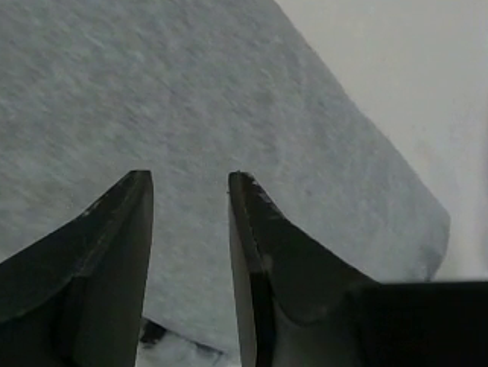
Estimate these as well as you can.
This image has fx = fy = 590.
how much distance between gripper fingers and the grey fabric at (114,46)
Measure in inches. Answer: 4.4
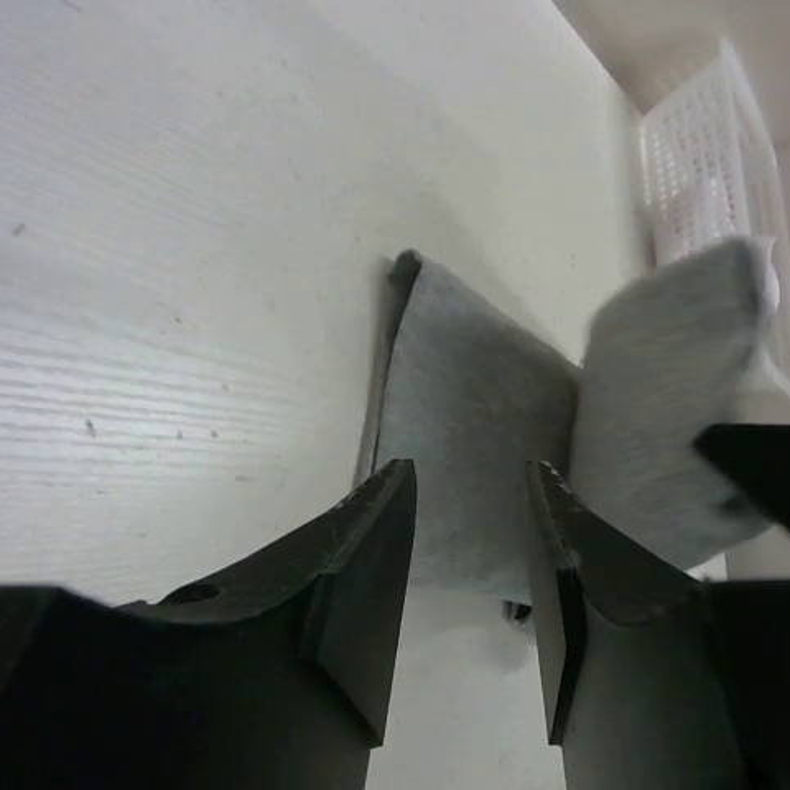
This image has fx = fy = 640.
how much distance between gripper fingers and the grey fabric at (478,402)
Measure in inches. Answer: 8.5
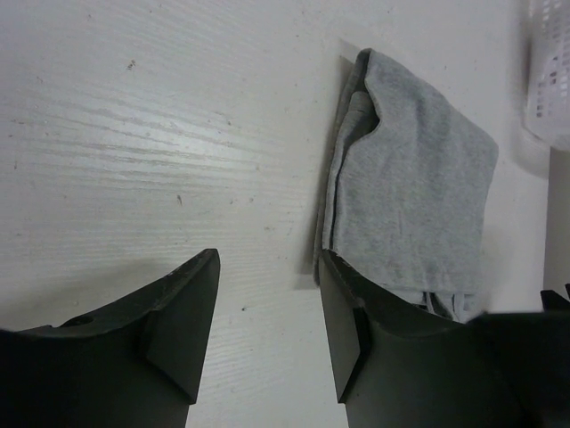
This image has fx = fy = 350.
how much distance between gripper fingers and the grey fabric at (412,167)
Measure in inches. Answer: 7.3
